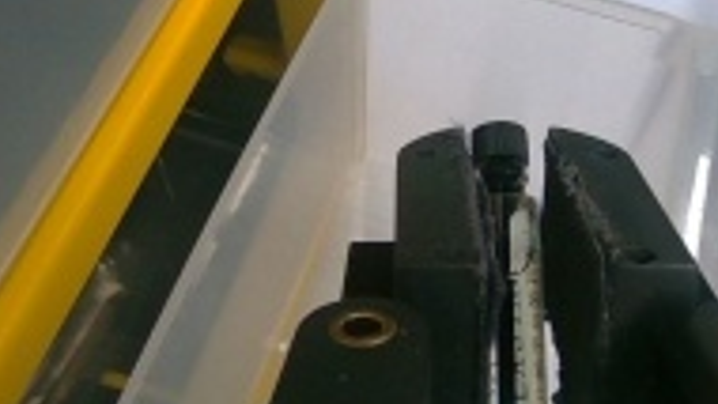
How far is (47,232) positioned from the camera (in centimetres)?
11.4

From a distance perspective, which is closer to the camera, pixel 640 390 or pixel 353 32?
pixel 640 390

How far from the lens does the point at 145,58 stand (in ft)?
0.419

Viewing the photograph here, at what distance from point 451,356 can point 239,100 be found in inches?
6.51

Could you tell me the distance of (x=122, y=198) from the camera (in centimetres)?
12.6

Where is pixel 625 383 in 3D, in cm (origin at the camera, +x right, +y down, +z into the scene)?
(2.5, 1.7, 7.6)

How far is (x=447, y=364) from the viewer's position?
8.1cm

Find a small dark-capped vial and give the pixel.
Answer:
(496, 164)

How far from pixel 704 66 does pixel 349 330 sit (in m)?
0.103

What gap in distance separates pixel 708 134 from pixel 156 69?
0.094m

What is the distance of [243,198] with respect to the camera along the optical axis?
0.139m

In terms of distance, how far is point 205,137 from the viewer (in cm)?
24.4

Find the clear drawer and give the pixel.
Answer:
[542, 54]

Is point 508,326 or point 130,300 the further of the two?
point 130,300

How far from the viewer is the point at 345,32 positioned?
16.9cm

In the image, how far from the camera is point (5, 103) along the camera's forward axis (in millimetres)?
121

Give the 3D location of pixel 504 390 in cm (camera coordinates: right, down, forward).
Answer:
(1.6, 2.0, 8.7)

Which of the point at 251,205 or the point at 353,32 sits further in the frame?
the point at 353,32
